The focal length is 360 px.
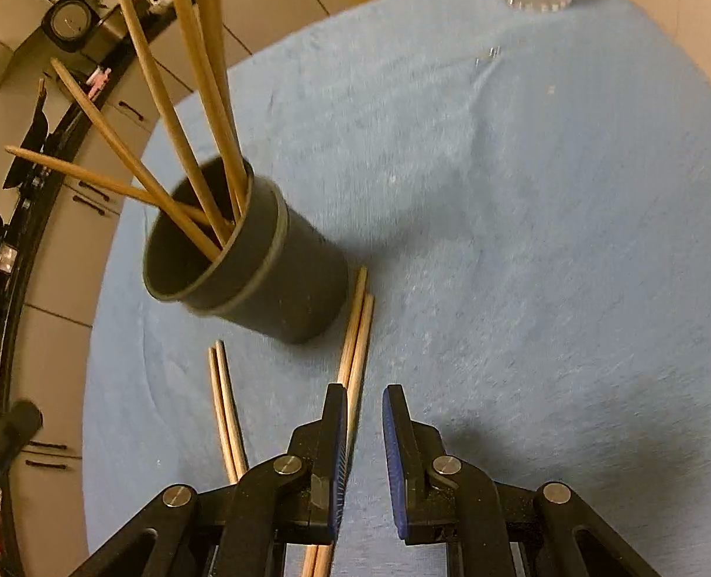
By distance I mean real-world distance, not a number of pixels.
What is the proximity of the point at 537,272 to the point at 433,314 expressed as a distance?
0.062 meters

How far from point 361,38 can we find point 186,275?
1.036 ft

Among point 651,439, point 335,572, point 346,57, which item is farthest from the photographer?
point 346,57

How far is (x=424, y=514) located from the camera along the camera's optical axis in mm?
73

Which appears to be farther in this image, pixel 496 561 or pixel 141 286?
pixel 141 286

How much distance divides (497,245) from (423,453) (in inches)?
5.21

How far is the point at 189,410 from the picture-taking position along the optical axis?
25.2 centimetres

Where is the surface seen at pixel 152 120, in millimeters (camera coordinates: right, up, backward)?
(-797, 668, -1142)

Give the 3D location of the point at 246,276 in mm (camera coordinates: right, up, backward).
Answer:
(-48, 6, -153)

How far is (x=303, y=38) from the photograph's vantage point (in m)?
0.384

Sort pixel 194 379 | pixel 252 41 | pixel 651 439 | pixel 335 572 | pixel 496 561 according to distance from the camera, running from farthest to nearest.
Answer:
pixel 252 41, pixel 194 379, pixel 335 572, pixel 651 439, pixel 496 561

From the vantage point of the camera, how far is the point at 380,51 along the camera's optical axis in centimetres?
30.1

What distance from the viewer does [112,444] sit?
0.292 m

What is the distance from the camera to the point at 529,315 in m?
0.170

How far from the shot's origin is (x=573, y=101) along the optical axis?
19.4 cm

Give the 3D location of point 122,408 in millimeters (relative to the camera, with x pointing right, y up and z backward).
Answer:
(-241, -121, -299)

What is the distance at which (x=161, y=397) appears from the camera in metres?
0.273

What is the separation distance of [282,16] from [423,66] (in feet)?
3.945

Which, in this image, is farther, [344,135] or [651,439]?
[344,135]

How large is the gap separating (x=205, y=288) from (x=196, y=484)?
182 mm

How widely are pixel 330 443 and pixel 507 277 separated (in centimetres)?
13.6

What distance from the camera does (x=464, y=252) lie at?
7.78 inches

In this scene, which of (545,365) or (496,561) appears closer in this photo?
(496,561)
